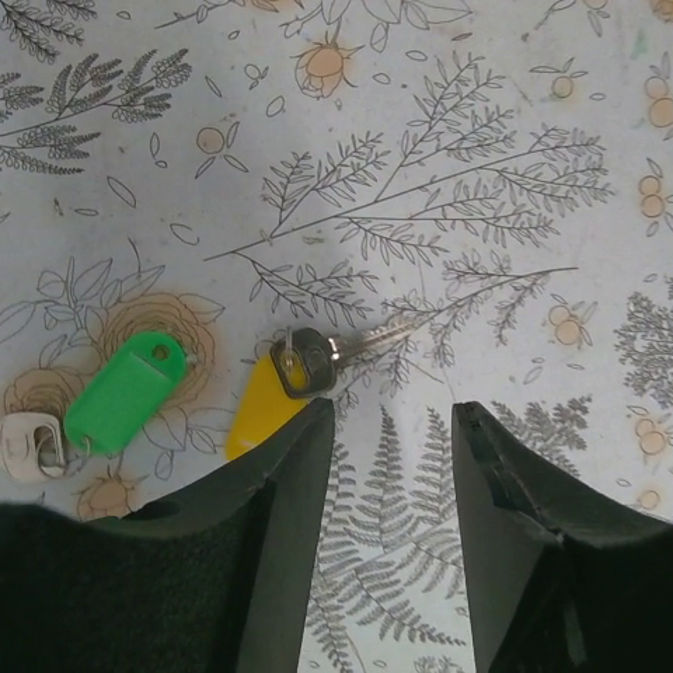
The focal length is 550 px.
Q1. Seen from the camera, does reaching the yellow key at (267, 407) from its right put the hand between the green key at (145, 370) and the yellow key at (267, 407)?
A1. no

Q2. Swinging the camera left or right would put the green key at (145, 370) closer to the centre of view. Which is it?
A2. left

